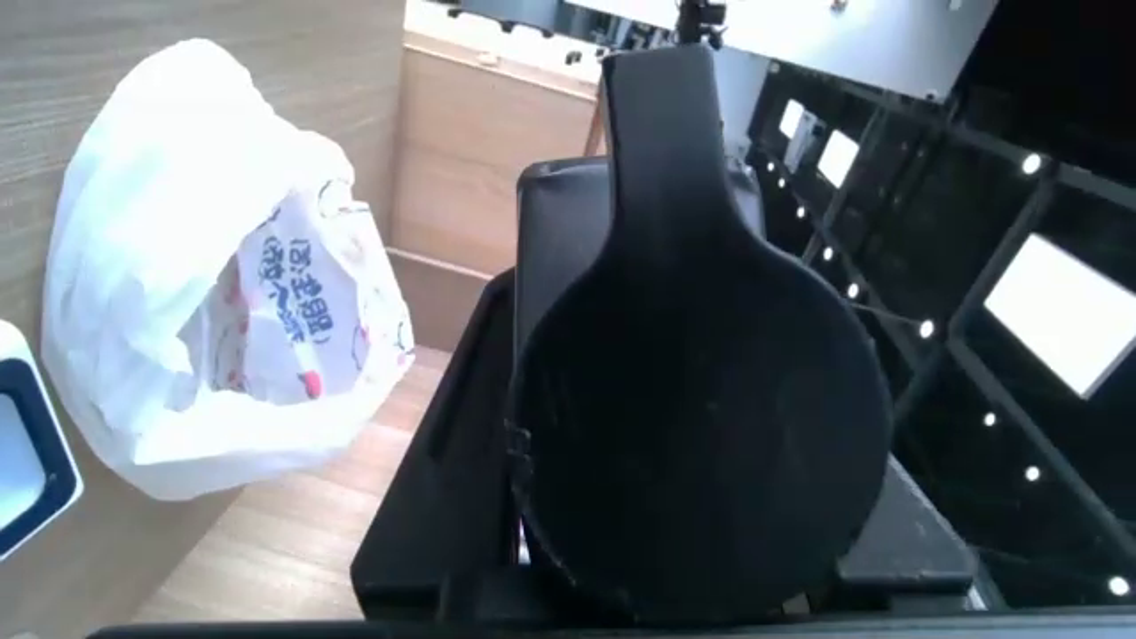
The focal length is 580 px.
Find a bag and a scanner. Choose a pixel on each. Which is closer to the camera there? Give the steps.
Bag: at (178, 231), depth ≈ 31.2 cm
Scanner: at (22, 471), depth ≈ 27.3 cm
Comparison: 27.3 < 31.2
Answer: scanner
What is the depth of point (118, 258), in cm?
30.9
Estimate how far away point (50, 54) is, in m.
0.295
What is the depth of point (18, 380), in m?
0.264
